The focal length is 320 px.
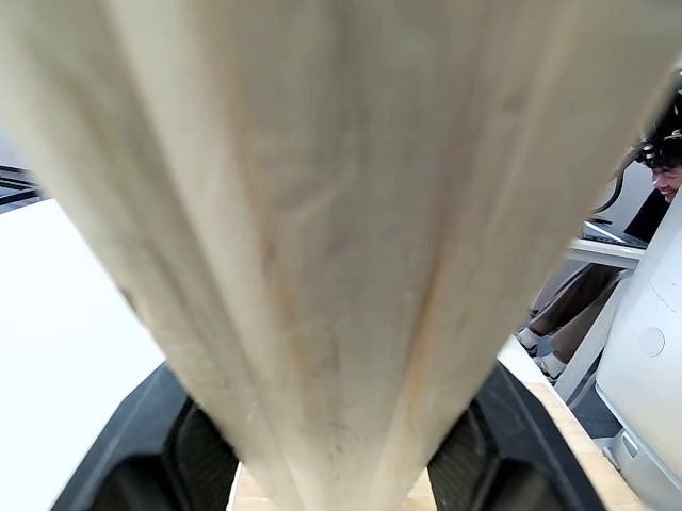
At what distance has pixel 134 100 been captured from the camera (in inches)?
1.53

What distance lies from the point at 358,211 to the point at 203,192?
21mm

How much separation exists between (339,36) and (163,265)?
3.8 cm

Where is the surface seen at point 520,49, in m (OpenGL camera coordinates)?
(0.020, 0.026, -0.036)

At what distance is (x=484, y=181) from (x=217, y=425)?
0.07 m

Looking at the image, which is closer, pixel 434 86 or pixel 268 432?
pixel 434 86

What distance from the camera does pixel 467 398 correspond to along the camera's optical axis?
61 millimetres

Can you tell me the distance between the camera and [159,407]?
0.06 metres

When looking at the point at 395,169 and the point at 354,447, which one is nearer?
the point at 395,169

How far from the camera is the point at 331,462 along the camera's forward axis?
0.07 meters

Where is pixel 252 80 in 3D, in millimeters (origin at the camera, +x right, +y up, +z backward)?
(-10, 23, -37)

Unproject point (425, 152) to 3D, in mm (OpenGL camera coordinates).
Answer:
(11, 16, -41)

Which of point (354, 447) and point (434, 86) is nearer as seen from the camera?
point (434, 86)

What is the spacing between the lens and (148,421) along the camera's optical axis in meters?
0.06

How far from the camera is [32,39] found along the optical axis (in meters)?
0.04

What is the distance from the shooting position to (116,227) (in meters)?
0.04

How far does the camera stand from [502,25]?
0.115 feet

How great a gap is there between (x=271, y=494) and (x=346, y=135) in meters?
0.08

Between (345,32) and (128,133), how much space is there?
0.03m

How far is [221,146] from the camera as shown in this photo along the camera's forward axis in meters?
0.04
